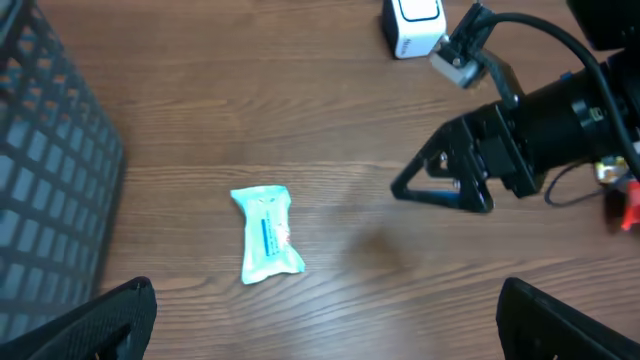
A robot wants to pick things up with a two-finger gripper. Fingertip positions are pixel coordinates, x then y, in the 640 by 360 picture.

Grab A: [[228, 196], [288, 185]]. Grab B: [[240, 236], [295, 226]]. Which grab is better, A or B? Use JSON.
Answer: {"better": "B", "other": "off_balance"}

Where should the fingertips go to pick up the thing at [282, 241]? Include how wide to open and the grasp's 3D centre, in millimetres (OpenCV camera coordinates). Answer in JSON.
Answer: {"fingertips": [[239, 237], [296, 225]], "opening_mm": 77, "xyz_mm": [-71, 69, 440]}

